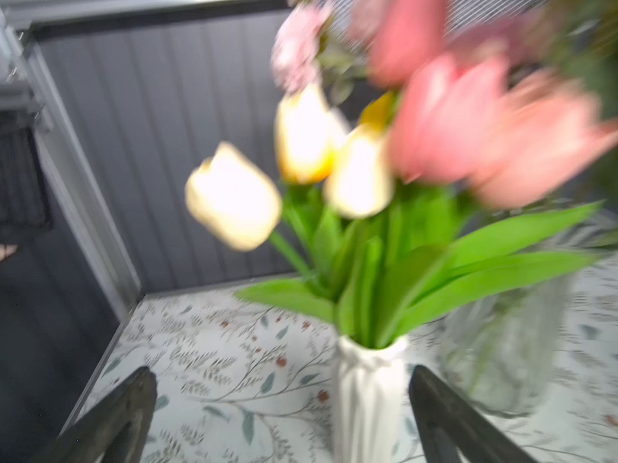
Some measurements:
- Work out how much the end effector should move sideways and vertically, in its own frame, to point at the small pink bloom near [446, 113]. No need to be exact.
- Right: 6 centimeters / up: 8 centimeters
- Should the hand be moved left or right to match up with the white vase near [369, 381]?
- Right
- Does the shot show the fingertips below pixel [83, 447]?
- No
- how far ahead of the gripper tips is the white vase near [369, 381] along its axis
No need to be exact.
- 6 centimeters
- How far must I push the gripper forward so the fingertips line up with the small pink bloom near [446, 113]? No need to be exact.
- 4 centimeters
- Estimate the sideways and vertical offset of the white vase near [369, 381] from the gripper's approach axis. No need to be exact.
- Right: 6 centimeters / down: 9 centimeters
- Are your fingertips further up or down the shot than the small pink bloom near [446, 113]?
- Down
